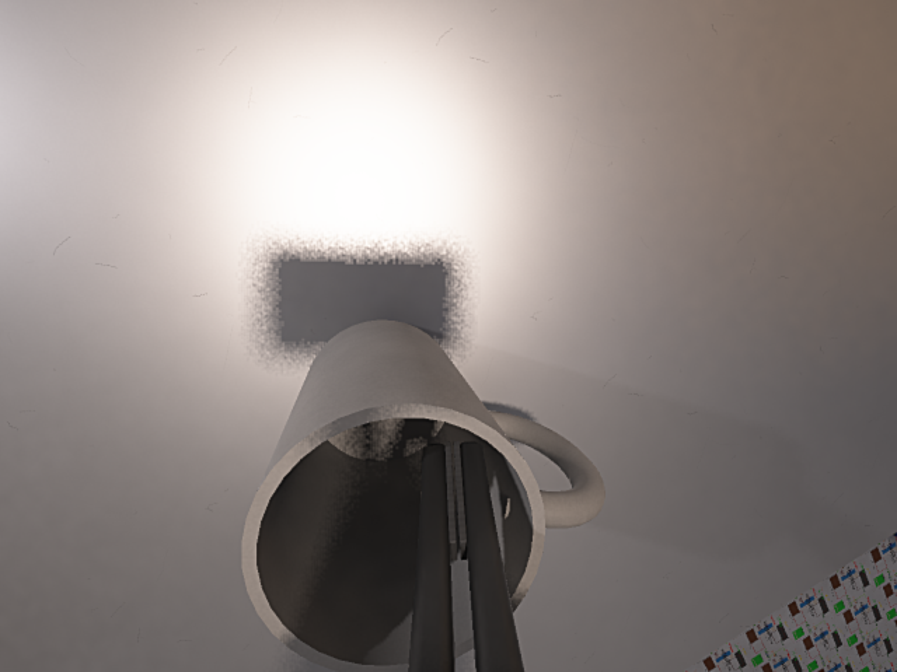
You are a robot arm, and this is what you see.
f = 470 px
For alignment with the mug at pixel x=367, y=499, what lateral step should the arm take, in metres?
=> That's 0.031 metres to the left.
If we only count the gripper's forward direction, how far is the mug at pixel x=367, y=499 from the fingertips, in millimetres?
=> Roughly 24 millimetres ahead of the tips.
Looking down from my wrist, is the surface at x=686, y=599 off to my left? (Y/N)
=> N
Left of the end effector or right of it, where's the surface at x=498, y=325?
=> Easy: right.
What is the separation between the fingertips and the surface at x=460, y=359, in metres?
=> It measures 0.092 metres.
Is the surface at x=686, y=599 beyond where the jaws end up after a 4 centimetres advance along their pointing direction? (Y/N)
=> N
